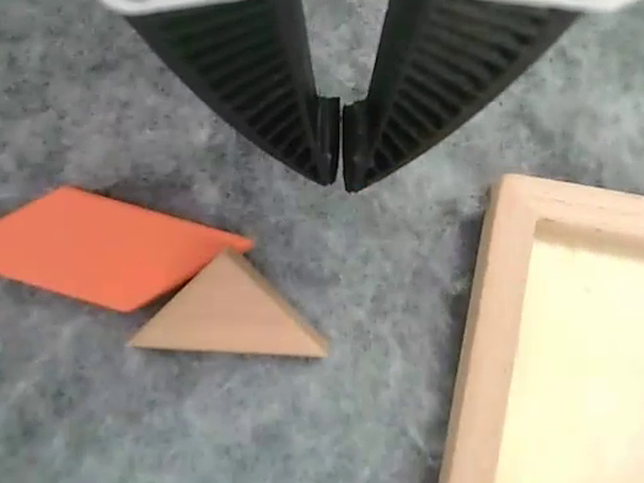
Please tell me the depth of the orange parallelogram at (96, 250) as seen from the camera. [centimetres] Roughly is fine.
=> around 14 centimetres
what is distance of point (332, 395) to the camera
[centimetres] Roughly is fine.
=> around 14 centimetres
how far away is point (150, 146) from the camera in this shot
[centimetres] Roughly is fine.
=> around 15 centimetres
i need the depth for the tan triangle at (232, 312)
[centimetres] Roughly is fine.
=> around 13 centimetres
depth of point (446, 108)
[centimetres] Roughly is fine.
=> around 10 centimetres
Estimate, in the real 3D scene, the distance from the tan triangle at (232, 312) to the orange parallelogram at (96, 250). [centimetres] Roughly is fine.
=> around 4 centimetres
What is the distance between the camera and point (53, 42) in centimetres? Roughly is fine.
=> around 15 centimetres
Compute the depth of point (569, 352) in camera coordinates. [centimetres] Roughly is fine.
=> around 13 centimetres
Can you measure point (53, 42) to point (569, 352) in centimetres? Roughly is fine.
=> around 15 centimetres
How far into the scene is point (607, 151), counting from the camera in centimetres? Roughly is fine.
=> around 14 centimetres
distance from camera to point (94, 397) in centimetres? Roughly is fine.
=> around 14 centimetres
